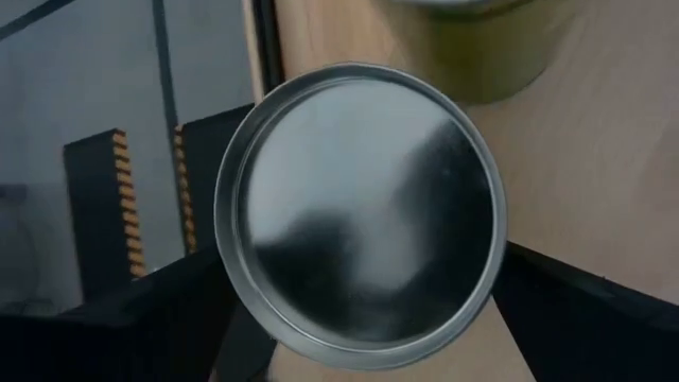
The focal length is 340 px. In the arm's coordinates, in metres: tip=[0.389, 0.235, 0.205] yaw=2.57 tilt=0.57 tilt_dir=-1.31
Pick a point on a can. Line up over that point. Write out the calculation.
Can: at (395, 296)
Going straight down, the gripper lands at: (373, 254)
Gap right in the picture ≈ 0.015 m
Gap up in the picture ≈ -0.006 m
Picture right, in the arm's axes = (cos(yaw), sin(yaw)) = (cos(2.57), sin(2.57)) = (-0.841, 0.541)
Picture up, in the arm's axes = (-sin(yaw), cos(yaw)) = (-0.541, -0.841)
Move = gap right * picture right + gap up * picture up = 0.015 * (-0.841, 0.541) + (-0.006) * (-0.541, -0.841) = (-0.009, 0.013) m
Goal = tip + move = (0.389, 0.235) + (-0.009, 0.013) = (0.380, 0.248) m
Distance to move = sqrt((-0.009)^2 + 0.013^2) = 0.016 m
Lined up before the move (within 0.02 m)? 0.016 < 0.02, so yes
